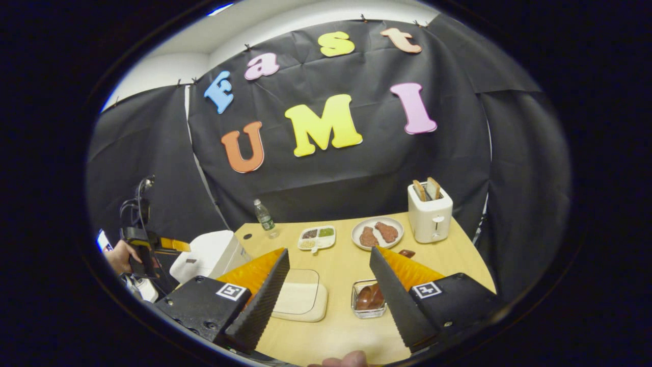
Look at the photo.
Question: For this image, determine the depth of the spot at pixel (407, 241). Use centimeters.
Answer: 50.6

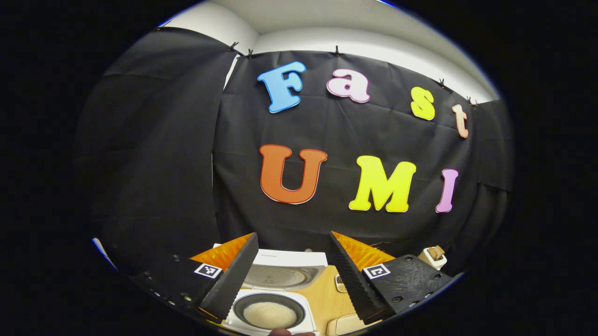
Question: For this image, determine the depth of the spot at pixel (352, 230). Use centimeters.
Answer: 62.5

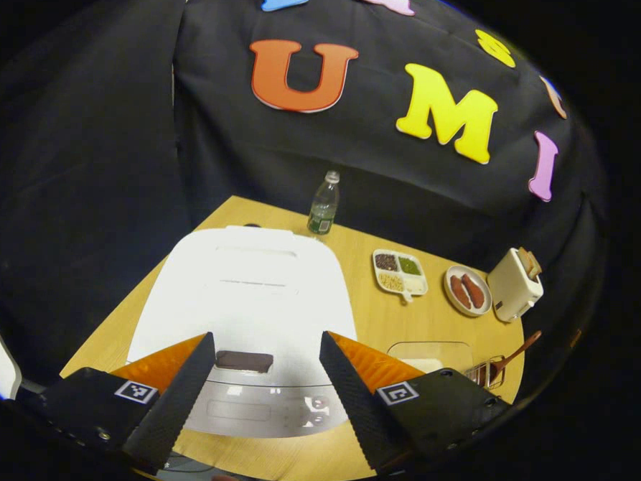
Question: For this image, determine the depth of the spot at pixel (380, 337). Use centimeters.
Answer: 37.8

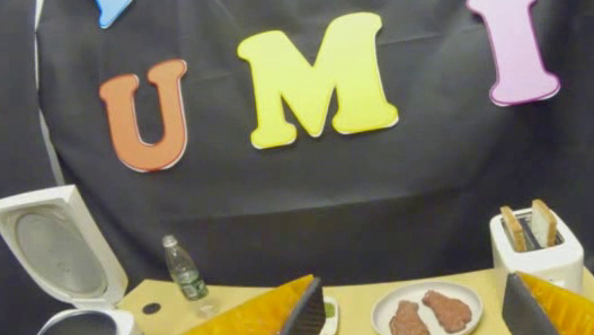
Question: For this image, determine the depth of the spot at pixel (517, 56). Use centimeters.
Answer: 66.9

